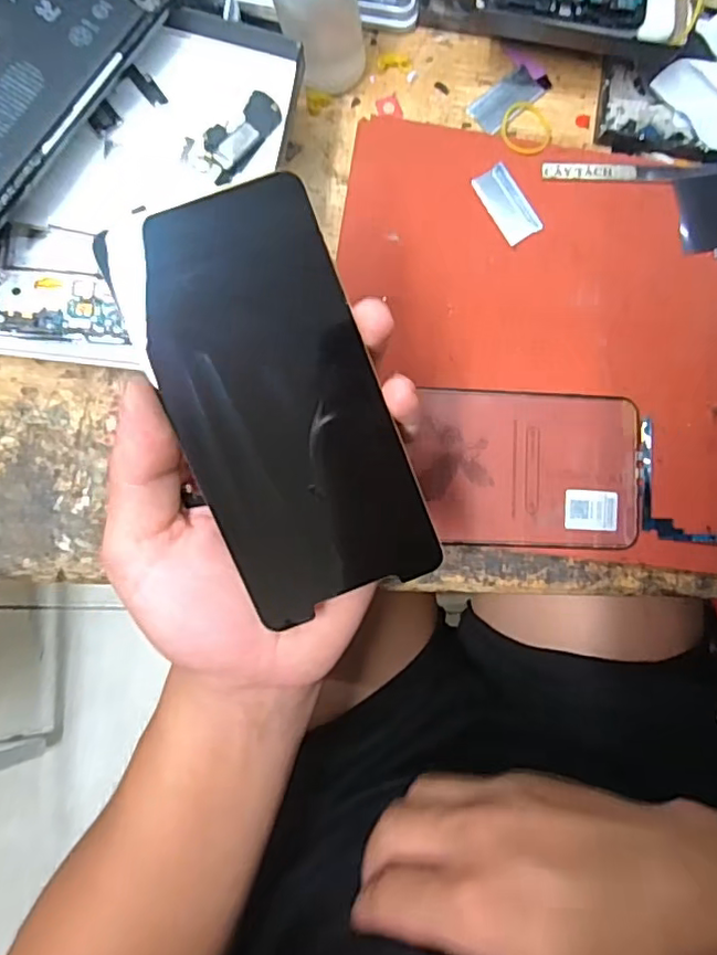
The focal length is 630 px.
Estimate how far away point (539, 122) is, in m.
0.318
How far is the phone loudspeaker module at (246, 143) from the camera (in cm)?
26.9
